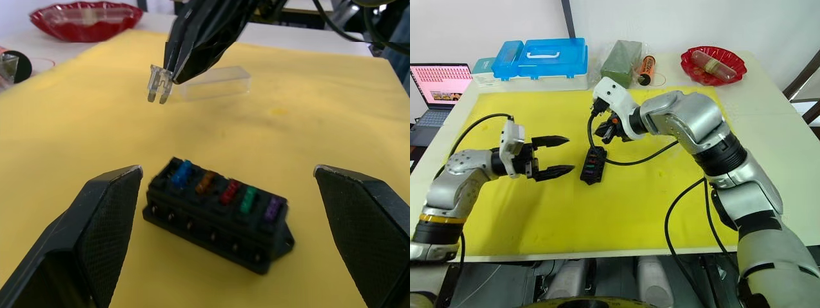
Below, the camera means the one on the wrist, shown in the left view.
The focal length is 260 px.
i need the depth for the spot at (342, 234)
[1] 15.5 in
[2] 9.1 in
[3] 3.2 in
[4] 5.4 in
3
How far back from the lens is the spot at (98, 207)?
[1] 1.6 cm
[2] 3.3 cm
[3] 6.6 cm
3
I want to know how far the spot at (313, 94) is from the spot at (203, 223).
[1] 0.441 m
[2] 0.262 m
2
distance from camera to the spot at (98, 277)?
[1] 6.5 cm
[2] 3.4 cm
1
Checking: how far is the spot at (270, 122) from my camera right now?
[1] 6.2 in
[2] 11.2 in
2
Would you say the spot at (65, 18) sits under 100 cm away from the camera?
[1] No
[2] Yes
2
